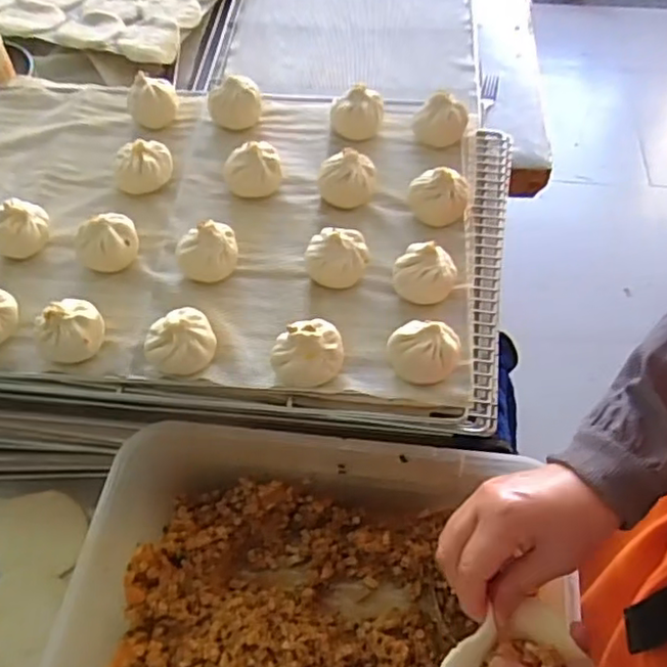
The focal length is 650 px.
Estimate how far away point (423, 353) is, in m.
0.534
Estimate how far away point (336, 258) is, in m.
0.584
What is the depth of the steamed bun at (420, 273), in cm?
59.1
